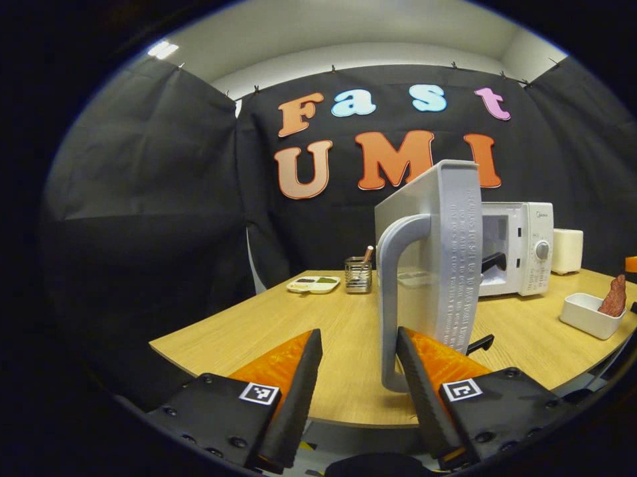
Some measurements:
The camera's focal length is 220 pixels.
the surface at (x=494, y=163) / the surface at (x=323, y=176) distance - 82.8 centimeters.
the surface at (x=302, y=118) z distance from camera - 100.2 centimeters.
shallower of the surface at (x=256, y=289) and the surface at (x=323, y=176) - The surface at (x=323, y=176).
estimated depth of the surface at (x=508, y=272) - 32.9 centimeters.
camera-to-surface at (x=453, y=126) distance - 72.9 centimeters.
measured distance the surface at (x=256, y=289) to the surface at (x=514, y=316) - 116.4 centimeters.
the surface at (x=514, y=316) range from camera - 25.3 centimeters.
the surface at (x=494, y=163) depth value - 66.2 centimeters.
